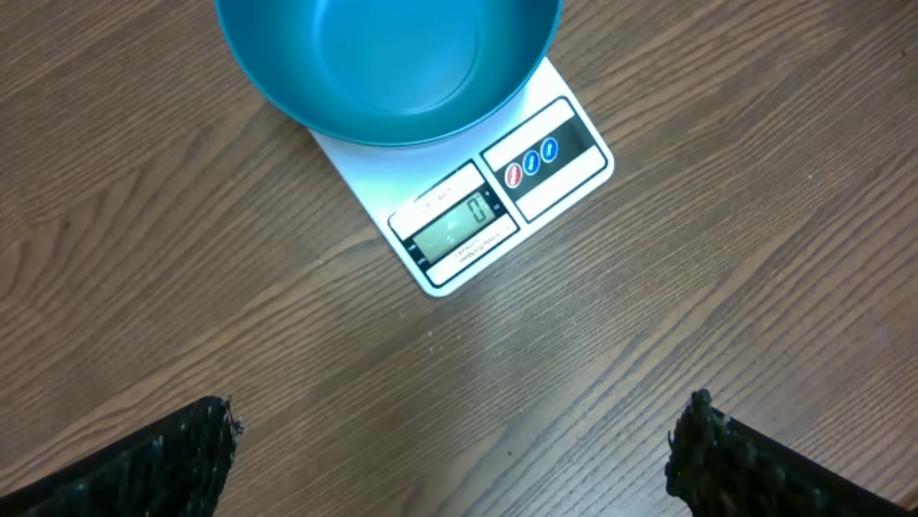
Where does the blue bowl located at (x=387, y=65) lie vertically with respect to the gripper's line of approach, according to the wrist camera? Reply in plain English.
5.3cm up in the wrist view.

Before grasping the white scale located at (x=494, y=216), does the gripper need to go left?
No.

How far across, left or right, is the blue bowl located at (x=387, y=65) from the jaws? Reply in plain English.
4.6cm to the left, more or less.

Would the white scale located at (x=494, y=216) remain out ahead of the end effector after it moves 40cm forward?
No.

